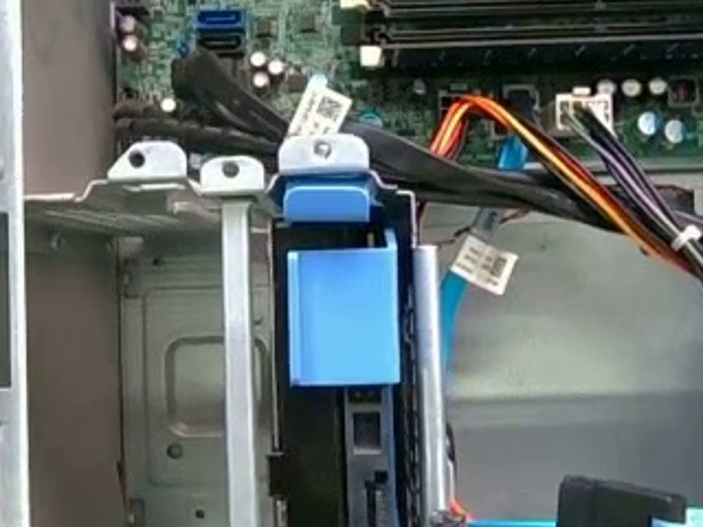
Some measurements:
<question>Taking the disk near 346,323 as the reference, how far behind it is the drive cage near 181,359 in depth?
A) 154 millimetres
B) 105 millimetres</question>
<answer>A)</answer>
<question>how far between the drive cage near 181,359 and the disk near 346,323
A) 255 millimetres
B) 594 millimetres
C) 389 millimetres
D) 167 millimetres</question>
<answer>D)</answer>
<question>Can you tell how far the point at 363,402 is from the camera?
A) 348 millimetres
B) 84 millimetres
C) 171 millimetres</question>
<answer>C)</answer>
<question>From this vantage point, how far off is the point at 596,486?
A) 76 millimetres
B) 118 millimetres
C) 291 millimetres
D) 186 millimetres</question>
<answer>B)</answer>
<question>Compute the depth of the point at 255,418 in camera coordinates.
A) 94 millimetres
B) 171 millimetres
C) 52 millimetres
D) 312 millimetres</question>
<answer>B)</answer>
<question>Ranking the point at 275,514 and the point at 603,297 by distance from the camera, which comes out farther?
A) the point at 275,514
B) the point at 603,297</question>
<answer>B)</answer>
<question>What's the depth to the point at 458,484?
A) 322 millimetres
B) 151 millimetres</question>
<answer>A)</answer>
